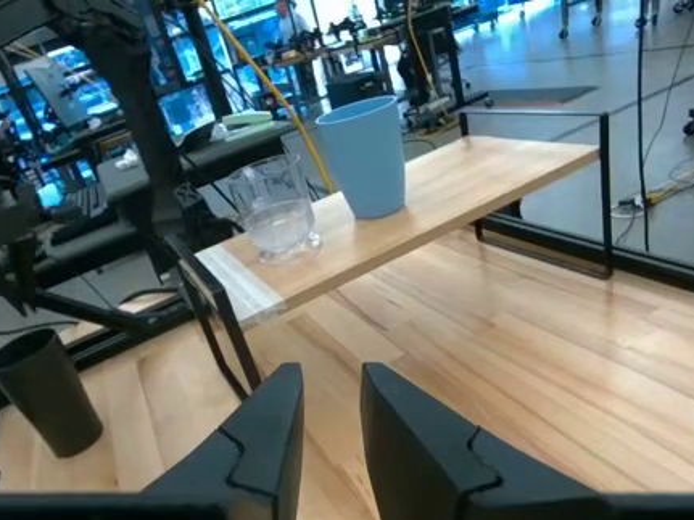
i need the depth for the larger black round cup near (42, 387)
approximately 21.7 inches
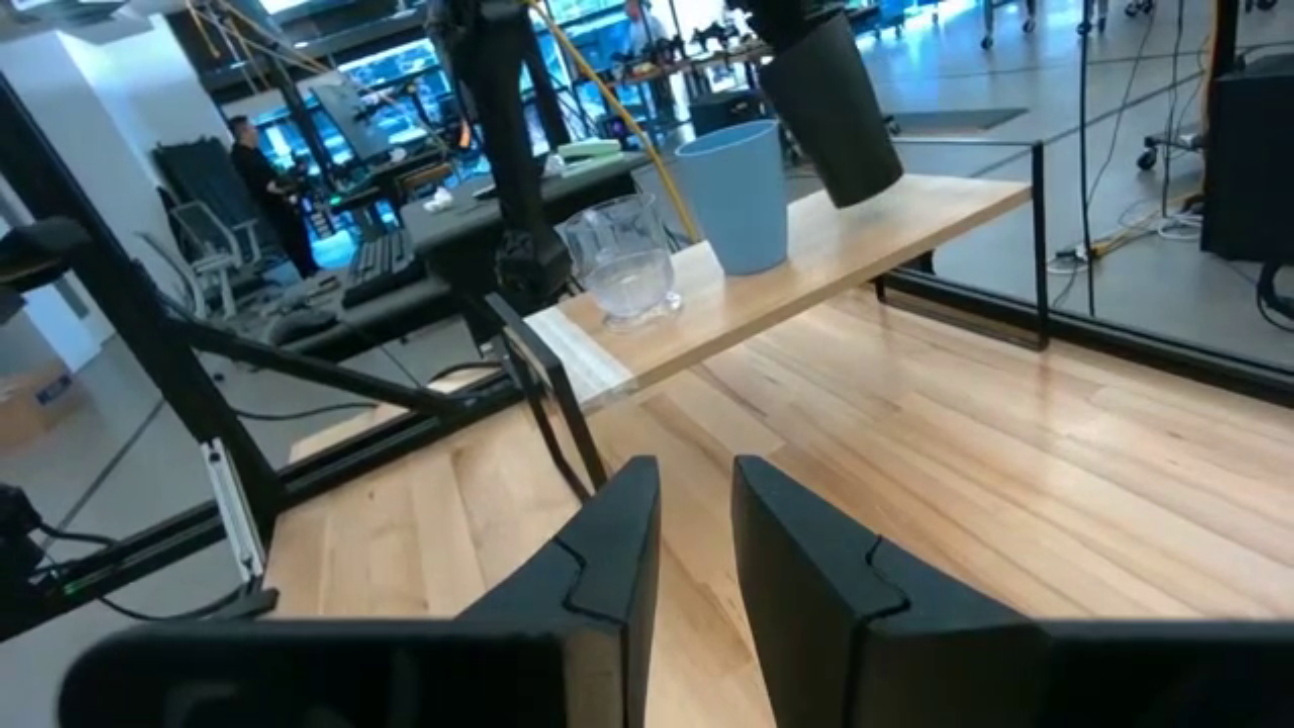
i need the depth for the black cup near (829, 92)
approximately 19.8 inches
